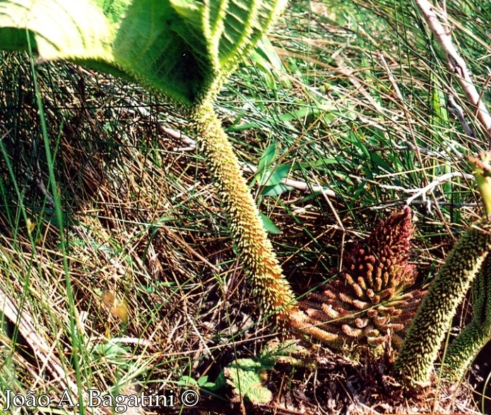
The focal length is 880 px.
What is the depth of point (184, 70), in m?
1.439
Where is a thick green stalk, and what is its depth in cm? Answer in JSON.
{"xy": [244, 217], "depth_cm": 147.7}
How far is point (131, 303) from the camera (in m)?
1.734
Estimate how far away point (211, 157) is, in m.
1.454
